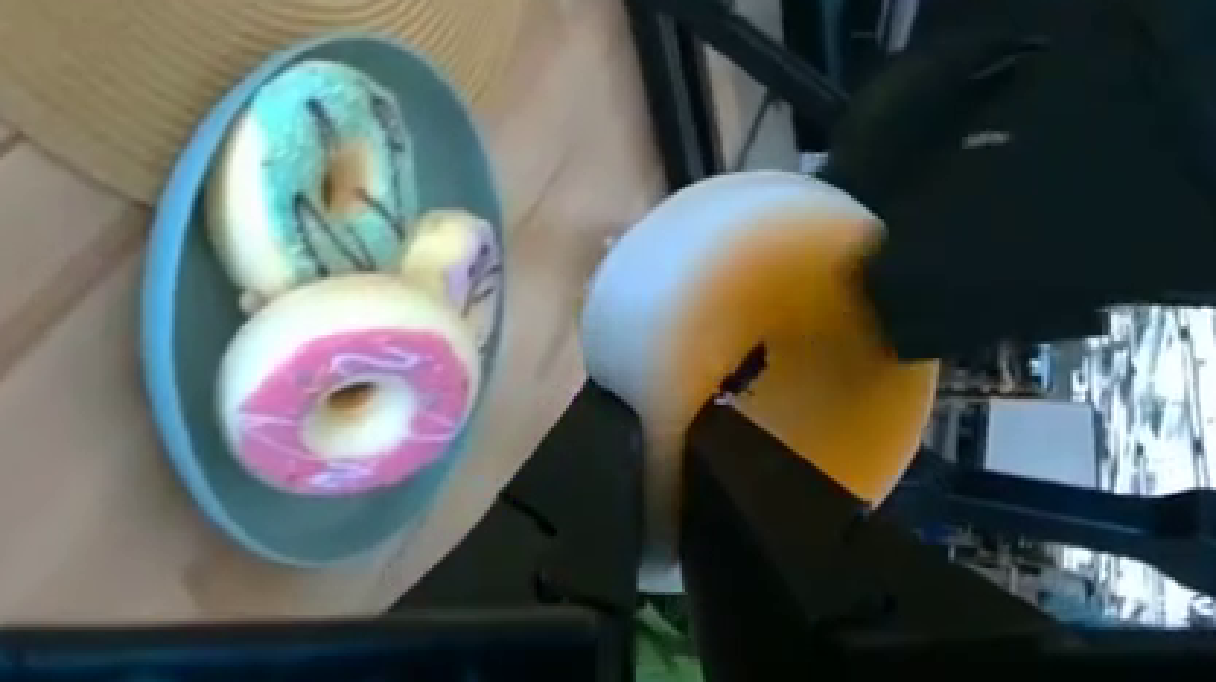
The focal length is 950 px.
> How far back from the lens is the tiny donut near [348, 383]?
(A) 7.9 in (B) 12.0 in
B
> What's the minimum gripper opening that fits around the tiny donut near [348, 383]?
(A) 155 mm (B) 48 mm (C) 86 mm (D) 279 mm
C
